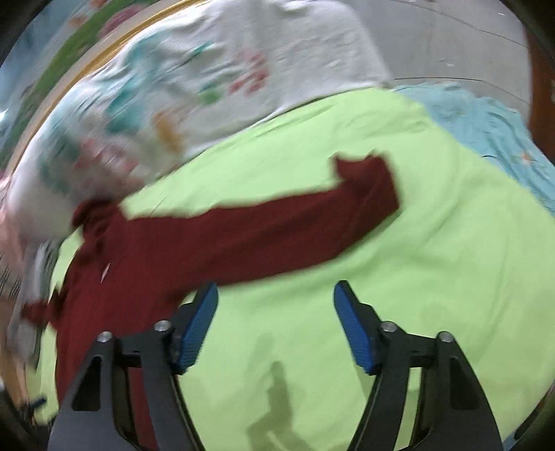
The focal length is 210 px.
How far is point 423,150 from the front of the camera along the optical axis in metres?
0.264

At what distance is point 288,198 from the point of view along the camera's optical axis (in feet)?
0.958

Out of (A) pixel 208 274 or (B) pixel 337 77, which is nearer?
(A) pixel 208 274

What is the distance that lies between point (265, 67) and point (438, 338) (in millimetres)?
533

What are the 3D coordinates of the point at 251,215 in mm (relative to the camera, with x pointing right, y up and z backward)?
(-32, 17, -297)

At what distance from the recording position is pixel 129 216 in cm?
45.3

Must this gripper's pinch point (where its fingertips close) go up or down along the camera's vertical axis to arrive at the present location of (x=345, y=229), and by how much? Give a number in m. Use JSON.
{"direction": "up", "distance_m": 0.035}

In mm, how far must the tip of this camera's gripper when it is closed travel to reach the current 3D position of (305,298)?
98

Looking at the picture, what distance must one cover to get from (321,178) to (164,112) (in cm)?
38.8

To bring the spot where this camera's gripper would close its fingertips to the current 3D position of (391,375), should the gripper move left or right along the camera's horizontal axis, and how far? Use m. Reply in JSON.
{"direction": "right", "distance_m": 0.037}

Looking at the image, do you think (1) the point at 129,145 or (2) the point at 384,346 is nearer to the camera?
(2) the point at 384,346

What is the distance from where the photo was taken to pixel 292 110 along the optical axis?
0.439 metres

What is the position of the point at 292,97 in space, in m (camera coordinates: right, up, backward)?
(0.042, 0.301, -0.426)

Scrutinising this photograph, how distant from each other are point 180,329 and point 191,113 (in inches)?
18.88

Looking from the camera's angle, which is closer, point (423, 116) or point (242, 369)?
point (242, 369)

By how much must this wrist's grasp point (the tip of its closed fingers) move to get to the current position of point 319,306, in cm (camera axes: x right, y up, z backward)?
(4.5, -4.4, -7.7)

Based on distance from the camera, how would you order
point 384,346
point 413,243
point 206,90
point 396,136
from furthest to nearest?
point 206,90 > point 396,136 > point 413,243 > point 384,346

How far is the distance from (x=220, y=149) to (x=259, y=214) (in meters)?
0.254

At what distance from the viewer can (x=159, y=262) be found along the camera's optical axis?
1.076ft

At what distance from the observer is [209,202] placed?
1.182 feet

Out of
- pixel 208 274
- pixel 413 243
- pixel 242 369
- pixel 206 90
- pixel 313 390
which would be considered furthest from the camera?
pixel 206 90

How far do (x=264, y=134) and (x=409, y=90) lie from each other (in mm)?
375

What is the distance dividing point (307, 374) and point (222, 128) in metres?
0.484

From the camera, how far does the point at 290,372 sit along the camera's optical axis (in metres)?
0.171

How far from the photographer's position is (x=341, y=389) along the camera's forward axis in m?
0.149

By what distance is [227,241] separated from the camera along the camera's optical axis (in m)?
0.287

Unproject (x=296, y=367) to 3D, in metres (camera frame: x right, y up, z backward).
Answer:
(0.021, -0.134, -0.174)
